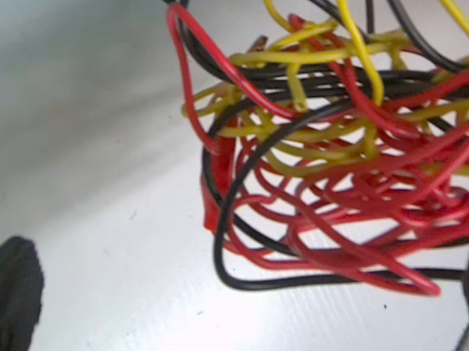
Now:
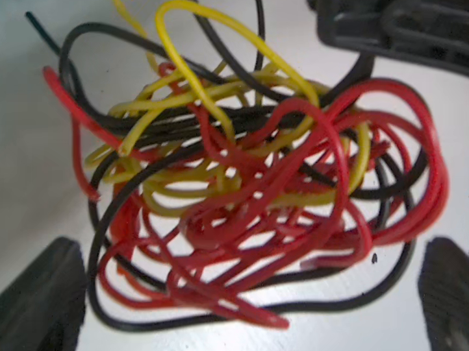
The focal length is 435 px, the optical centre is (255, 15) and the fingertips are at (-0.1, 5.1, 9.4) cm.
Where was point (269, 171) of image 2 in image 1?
[433, 137]
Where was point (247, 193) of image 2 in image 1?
[408, 156]
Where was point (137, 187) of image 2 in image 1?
[273, 136]
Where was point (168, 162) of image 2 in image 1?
[312, 115]
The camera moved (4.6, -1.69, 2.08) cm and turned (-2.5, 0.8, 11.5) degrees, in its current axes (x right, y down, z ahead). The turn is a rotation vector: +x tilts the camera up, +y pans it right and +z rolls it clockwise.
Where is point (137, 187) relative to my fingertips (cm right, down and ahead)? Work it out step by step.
In image 1: (273, 136)
Lens distortion: small
Without the rotation = (273, 136) rotated by (2.5, -0.8, -11.5) degrees = (288, 110)
Shift in x = 288 − 137 = 151 px
Pixels from centre = 288 − 255 = 33 px
Depth = (focal length × move right − pixels from centre × move ahead) ÷ shift = (435 × 4.6 − 33 × 2.08) ÷ 151 = (2001 − 68.64) ÷ 151 = 1932.36 ÷ 151 = 12.8 cm
Right of the camera ≈ -3.5 cm
Down from the camera ≈ 4.7 cm
From the fingertips = (right, down, depth) − fingertips = (-3.5, 4.7, 12.8) − (-0.1, 5.1, 9.4) = (-3.4, -0.4, 3.4) cm
Would closing now pinch that exact spot? no
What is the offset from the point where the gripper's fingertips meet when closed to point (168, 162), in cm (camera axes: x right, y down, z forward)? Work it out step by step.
In image 1: (312, 115)
Lens distortion: small
Without the rotation = (312, 115) rotated by (2.5, -0.8, -11.5) degrees = (322, 83)
Shift in x = 322 − 168 = 154 px
Pixels from centre = 322 − 255 = 67 px
Depth = (focal length × move right − pixels from centre × move ahead) ÷ shift = (435 × 4.6 − 67 × 2.08) ÷ 154 = (2001 − 139.36) ÷ 154 = 1861.64 ÷ 154 = 12.1 cm
Right of the camera ≈ -2.4 cm
Down from the camera ≈ 3.8 cm
From the fingertips = (right, down, depth) − fingertips = (-2.4, 3.8, 12.1) − (-0.1, 5.1, 9.4) = (-2.3, -1.3, 2.7) cm
Would closing now pinch that exact spot? no
